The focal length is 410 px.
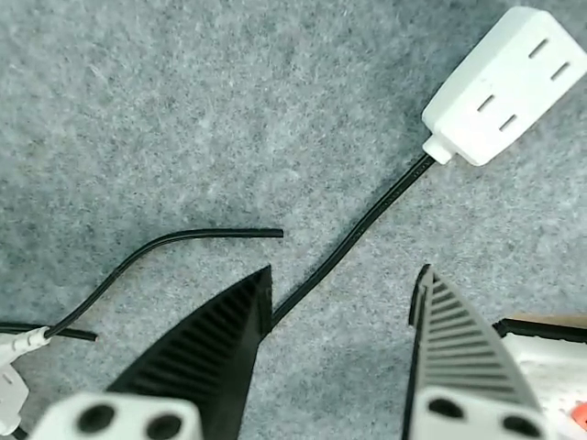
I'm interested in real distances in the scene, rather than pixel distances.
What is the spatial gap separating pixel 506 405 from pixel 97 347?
0.198 meters

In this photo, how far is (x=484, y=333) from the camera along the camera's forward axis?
95 mm

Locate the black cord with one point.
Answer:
(358, 235)

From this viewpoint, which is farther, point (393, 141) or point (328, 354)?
point (328, 354)

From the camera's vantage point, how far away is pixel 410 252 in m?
0.193

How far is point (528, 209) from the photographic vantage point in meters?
0.184

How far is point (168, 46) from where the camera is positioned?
5.72 inches

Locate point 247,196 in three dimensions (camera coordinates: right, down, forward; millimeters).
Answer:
(-19, -10, 174)

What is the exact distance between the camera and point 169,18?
5.56 inches

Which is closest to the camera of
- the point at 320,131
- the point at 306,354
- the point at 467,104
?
the point at 467,104

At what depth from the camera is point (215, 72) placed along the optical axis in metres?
0.150

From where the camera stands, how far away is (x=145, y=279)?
192mm

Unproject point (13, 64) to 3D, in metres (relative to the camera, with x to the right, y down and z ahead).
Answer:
(-0.098, -0.055, 0.145)

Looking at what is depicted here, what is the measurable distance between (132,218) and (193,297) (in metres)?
0.048

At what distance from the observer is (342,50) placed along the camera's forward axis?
0.487 ft

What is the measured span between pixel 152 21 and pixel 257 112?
4.6cm

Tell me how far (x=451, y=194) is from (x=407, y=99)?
0.048m

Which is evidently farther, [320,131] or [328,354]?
[328,354]
